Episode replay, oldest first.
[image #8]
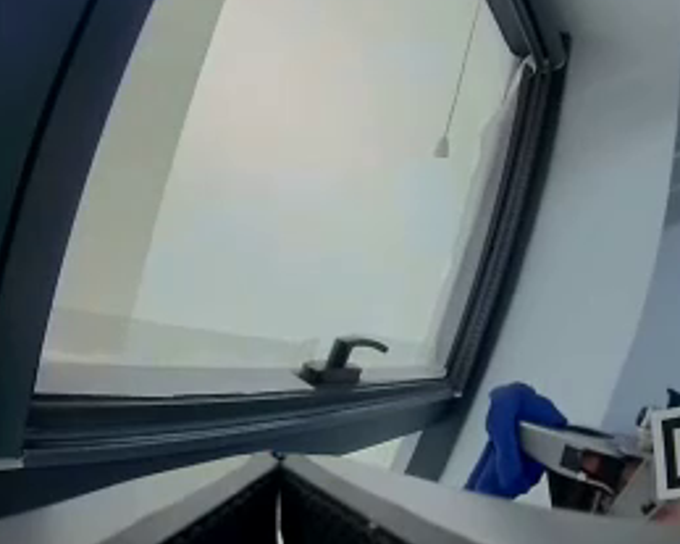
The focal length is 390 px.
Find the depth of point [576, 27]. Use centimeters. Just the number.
79.1

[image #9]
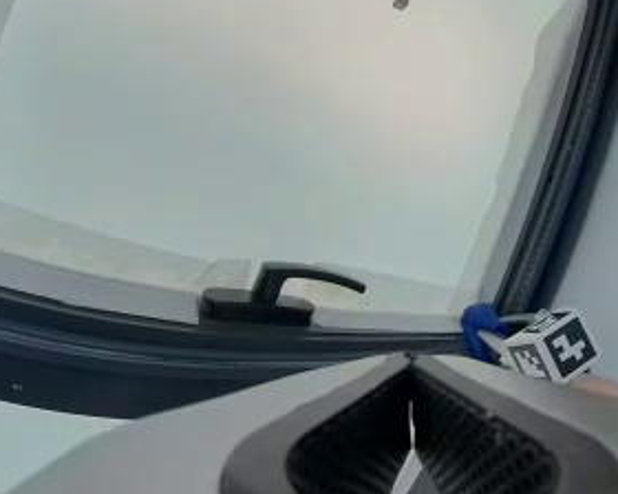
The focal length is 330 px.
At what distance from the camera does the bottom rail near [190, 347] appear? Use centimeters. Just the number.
31.0

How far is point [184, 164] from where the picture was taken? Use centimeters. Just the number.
31.2

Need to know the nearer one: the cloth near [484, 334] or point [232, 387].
point [232, 387]

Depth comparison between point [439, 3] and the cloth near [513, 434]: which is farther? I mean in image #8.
point [439, 3]

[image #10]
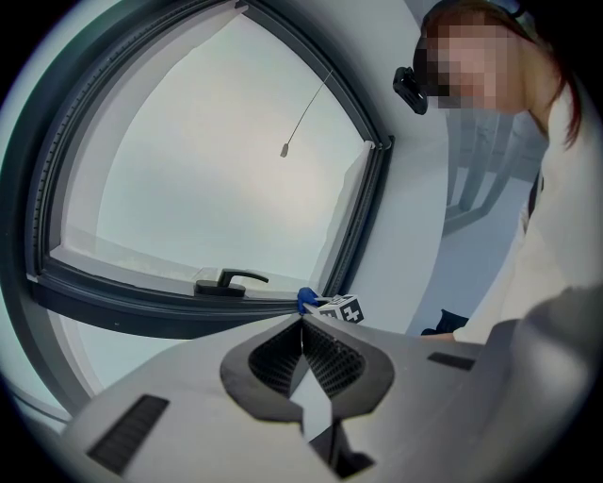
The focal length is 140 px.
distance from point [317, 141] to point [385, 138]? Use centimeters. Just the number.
36.5

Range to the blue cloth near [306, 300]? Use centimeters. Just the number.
42.8

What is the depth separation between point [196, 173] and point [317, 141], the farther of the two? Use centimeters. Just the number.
17.1

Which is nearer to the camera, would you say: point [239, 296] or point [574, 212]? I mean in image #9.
point [239, 296]

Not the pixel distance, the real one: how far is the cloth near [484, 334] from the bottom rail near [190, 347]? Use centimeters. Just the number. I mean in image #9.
39.2

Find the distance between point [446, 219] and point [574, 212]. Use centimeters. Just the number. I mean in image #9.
23.3

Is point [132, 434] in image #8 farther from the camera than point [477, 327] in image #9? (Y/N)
N

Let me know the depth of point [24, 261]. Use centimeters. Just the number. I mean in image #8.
17.7

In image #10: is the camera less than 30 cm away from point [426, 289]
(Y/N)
N

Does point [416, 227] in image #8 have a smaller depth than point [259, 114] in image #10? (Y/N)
N

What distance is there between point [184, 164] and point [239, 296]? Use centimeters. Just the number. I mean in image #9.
13.9

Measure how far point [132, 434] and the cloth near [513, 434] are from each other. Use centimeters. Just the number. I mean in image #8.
32.5

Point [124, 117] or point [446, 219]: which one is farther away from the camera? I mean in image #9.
point [446, 219]

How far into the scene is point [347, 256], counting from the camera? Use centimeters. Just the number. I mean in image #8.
54.7

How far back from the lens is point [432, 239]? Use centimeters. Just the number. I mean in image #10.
38.0

